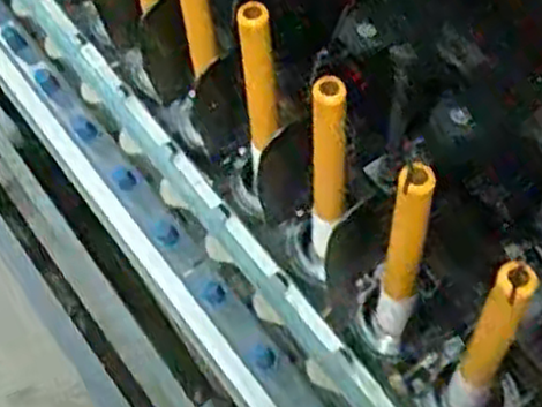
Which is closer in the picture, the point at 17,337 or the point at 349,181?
the point at 349,181

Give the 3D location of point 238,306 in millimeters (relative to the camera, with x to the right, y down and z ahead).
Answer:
(-27, 84, 745)

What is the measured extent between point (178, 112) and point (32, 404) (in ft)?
3.018

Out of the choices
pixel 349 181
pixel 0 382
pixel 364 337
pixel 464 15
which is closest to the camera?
pixel 464 15

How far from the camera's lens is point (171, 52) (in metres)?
0.649

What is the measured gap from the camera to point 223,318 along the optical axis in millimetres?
754

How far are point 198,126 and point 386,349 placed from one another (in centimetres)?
22.2

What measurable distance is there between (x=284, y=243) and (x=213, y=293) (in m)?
0.127

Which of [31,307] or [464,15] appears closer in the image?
[464,15]

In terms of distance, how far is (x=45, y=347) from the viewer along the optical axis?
147.6 centimetres

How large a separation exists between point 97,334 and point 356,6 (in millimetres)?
1090

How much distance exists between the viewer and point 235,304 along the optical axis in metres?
0.746

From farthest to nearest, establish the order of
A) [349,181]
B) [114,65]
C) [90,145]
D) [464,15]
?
[90,145] → [114,65] → [349,181] → [464,15]

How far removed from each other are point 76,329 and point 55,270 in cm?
10.2

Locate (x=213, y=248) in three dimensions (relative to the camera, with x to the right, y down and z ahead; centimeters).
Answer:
(-4.8, 3.7, 75.4)

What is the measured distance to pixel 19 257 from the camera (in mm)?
1473

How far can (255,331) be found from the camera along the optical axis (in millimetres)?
745

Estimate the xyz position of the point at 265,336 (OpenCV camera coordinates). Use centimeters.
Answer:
(-0.4, 10.8, 74.4)

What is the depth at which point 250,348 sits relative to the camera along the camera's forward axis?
75.2 centimetres

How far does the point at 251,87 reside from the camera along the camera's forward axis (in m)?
0.546

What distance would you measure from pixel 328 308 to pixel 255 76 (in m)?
0.184

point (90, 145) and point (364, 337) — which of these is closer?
point (364, 337)

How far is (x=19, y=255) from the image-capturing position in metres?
1.470
